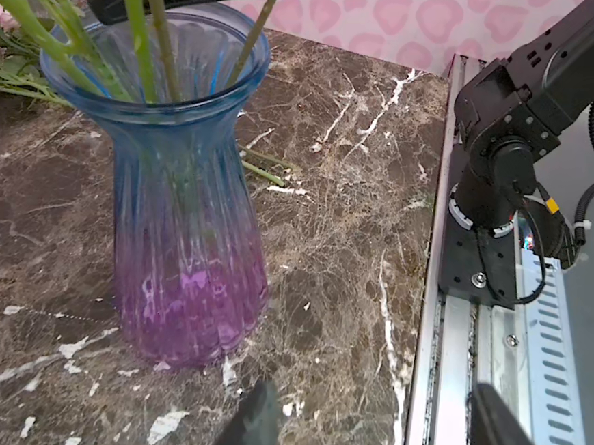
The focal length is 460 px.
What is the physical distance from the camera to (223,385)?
1.176 feet

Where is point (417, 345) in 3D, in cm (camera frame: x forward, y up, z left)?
(38.1, -9.2, -10.0)

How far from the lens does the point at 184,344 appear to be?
1.107ft

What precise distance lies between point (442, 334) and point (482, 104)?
184 mm

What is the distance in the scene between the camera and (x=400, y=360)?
14.60 inches

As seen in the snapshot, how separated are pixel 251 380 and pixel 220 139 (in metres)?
0.184

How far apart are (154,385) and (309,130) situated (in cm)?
29.3

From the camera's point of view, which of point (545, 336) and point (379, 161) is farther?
point (379, 161)

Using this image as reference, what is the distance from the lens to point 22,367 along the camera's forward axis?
0.366 metres

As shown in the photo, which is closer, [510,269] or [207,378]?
[207,378]

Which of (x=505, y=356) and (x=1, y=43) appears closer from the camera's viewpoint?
(x=505, y=356)

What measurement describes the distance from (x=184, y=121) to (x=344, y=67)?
459 millimetres

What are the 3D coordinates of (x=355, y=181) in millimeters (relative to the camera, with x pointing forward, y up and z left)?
(489, 43, -65)

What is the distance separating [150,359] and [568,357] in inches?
12.82

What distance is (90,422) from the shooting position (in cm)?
34.4

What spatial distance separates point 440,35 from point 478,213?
1.196 feet

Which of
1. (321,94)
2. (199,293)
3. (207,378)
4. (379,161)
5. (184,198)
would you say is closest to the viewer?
(184,198)

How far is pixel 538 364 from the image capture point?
1.209ft

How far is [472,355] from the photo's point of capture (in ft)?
1.224

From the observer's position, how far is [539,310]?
0.398 metres

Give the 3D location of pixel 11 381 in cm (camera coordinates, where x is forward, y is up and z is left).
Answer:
(36.0, -9.4, 18.4)

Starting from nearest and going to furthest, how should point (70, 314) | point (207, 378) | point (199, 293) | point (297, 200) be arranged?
point (199, 293), point (207, 378), point (70, 314), point (297, 200)

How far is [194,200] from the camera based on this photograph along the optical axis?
26.5 cm
